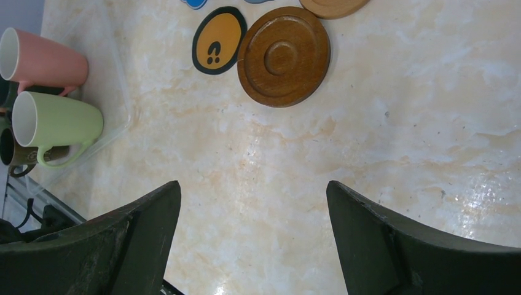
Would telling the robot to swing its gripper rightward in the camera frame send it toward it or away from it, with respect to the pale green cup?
away from it
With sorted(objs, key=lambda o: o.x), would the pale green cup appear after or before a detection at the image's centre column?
before
